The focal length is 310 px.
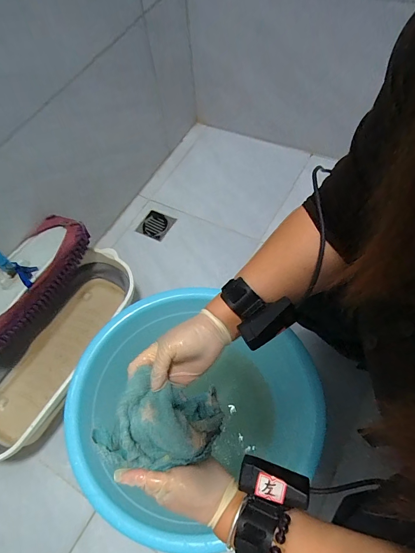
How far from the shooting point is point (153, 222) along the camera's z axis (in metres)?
1.00

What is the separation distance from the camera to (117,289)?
33.89 inches

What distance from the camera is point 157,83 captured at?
0.95m

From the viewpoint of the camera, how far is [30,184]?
735mm

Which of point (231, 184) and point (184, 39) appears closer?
point (184, 39)

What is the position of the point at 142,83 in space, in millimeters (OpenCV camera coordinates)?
(-178, -497, 906)

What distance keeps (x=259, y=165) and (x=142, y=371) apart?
2.978ft

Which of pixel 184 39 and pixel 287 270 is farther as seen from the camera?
pixel 184 39

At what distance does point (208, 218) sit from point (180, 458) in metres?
0.79

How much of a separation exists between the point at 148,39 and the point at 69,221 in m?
0.48

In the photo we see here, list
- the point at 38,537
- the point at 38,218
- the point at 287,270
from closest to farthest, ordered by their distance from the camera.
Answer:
1. the point at 287,270
2. the point at 38,537
3. the point at 38,218

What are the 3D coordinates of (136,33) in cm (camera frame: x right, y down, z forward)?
(-16.5, -53.6, 79.1)

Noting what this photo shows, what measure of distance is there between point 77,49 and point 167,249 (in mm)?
505

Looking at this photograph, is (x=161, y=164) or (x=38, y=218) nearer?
(x=38, y=218)

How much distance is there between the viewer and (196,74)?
1042 mm

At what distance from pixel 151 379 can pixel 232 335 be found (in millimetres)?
117

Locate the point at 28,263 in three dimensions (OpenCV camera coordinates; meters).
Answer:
(-0.401, -0.024, 0.680)

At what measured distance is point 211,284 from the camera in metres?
0.88

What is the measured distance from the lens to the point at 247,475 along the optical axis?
0.958 ft

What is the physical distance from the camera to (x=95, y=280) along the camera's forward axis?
2.800 feet

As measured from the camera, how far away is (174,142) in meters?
1.13

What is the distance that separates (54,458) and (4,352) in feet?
0.96

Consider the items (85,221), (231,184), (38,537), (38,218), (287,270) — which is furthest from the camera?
(231,184)
